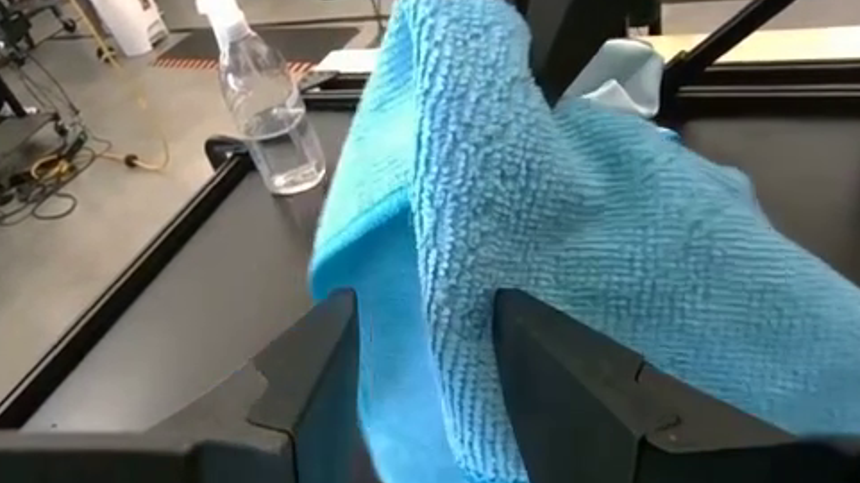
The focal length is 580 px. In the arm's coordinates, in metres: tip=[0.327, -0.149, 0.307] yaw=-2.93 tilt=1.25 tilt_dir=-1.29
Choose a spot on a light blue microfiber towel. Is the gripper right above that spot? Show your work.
Light blue microfiber towel: pixel (503, 194)
Spot straight below the gripper: (428, 313)
Gap right in the picture ≈ 0.017 m
Gap up in the picture ≈ 0.011 m
Picture right, in the arm's axes = (cos(yaw), sin(yaw)) = (cos(-2.93), sin(-2.93)) = (-0.978, -0.210)
Picture up, in the arm's axes = (-sin(yaw), cos(yaw)) = (0.210, -0.978)
Move = gap right × picture right + gap up × picture up = 0.017 × (-0.978, -0.210) + 0.011 × (0.210, -0.978) = (-0.014, -0.014) m
Goal = tip + move = (0.327, -0.149) + (-0.014, -0.014) = (0.313, -0.163) m
Length of the move = √((-0.014)² + (-0.014)²) = 0.01980 m
Lined up (within 0.02 m)? 0.01980 < 0.02, so yes
